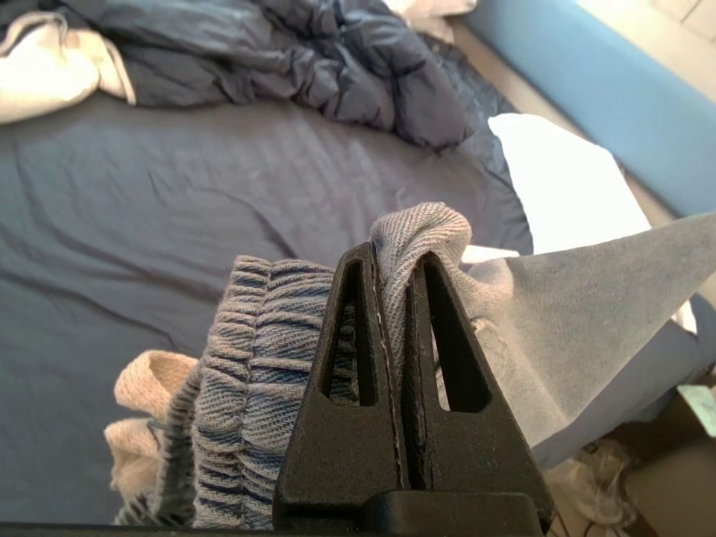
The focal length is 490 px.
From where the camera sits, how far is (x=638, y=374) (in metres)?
1.18

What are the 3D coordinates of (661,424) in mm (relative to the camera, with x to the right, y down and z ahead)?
(882, 454, 1420)

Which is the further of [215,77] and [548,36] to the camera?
[548,36]

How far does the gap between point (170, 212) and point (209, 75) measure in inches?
17.04

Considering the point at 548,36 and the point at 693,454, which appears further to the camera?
the point at 548,36

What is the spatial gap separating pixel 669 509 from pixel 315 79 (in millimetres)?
1597

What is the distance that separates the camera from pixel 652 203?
175.0 centimetres

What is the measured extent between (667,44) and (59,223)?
1.95 meters

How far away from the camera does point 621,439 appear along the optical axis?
153.2 cm

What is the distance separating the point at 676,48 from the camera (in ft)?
5.55

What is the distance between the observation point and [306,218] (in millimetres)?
1001

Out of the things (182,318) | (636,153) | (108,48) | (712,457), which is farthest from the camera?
(636,153)

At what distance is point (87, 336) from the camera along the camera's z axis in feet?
2.08

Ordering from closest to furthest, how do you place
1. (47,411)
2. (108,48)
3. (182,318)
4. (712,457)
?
(47,411) < (182,318) < (108,48) < (712,457)

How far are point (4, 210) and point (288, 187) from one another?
0.52 m

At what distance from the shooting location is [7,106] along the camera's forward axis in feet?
2.67

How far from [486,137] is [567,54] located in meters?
0.50

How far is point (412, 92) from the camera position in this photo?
4.571ft

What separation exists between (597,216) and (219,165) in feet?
3.79

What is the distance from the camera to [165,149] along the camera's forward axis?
3.190 feet

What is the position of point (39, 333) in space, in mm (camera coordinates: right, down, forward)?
(-410, 83, 610)

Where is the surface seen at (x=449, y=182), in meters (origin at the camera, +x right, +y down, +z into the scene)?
(0.264, -0.249, 1.423)
